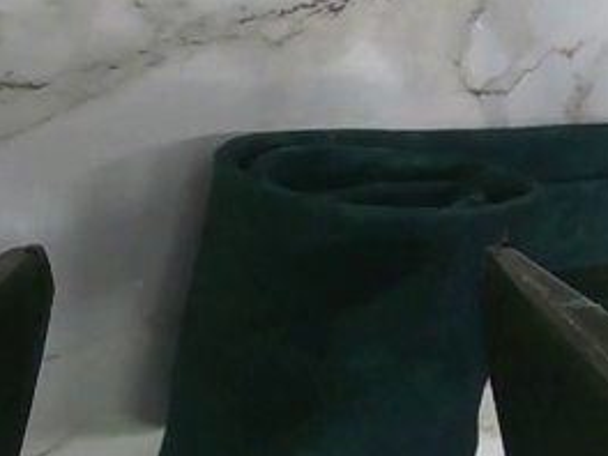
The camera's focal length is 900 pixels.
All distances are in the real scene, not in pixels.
> Measure how far the spot at (606, 194) and the spot at (494, 275) are from each other. Answer in a sentence.
The actual distance between the spot at (606, 194) and the spot at (494, 275) is close to 155 millimetres.
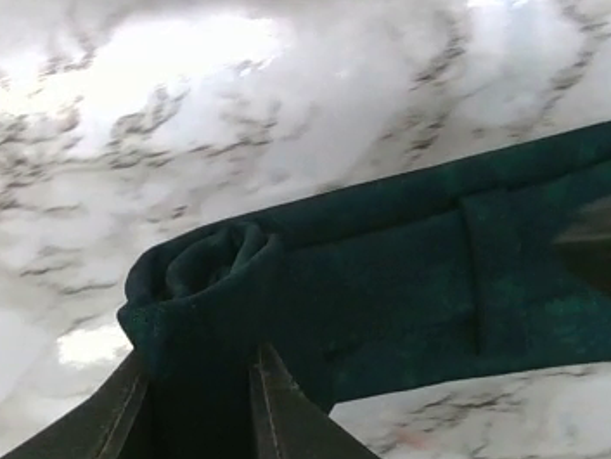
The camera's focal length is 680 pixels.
> Measure how far the spot at (208, 19) and the spot at (78, 160) are from each other. Answer in a sentence.
The actual distance between the spot at (208, 19) and the spot at (78, 160) is close to 56 millimetres.
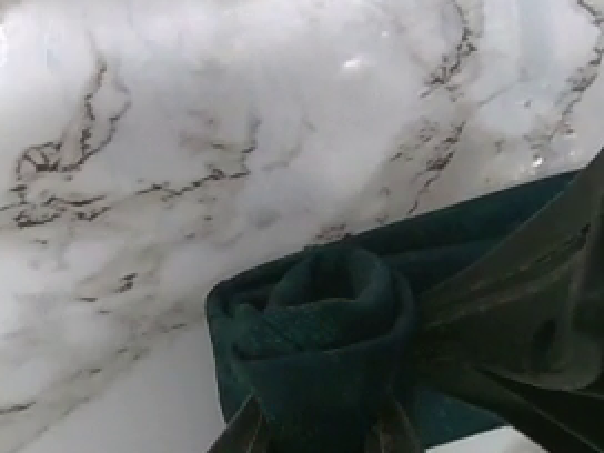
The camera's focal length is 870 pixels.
> Measure how far the spot at (520, 16) and the spot at (409, 325) are from each other. Answer in a sentence.
The actual distance between the spot at (520, 16) and the spot at (409, 325) is close to 95 millimetres.
